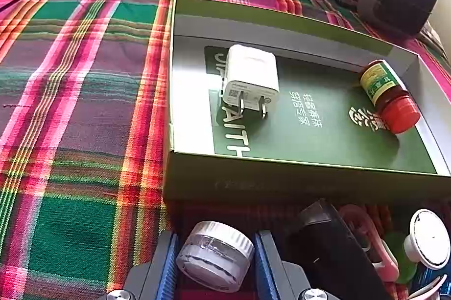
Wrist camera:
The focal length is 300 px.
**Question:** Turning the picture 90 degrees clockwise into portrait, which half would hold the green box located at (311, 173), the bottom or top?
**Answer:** bottom

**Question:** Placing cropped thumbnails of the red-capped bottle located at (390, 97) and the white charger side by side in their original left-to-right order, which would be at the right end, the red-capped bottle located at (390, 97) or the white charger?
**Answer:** the red-capped bottle

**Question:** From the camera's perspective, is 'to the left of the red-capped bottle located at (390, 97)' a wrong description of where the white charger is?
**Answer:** no

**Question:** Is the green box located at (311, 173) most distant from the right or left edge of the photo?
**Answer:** left

